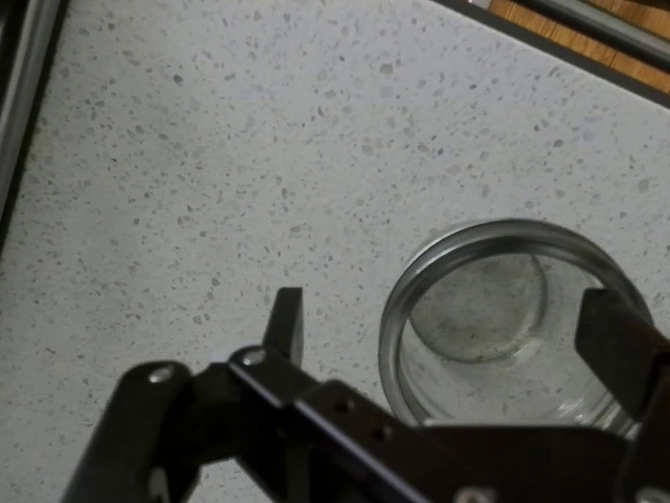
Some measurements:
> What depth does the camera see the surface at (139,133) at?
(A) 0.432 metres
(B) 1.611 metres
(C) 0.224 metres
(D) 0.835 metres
C
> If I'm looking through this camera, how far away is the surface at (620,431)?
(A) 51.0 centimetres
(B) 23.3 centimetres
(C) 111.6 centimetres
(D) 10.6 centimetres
B
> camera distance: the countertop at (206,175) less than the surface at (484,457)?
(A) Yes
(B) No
B
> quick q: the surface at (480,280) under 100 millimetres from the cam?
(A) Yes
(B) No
B
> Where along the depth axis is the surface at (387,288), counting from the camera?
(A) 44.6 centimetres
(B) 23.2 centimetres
B
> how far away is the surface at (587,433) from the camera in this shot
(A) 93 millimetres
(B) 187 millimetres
A
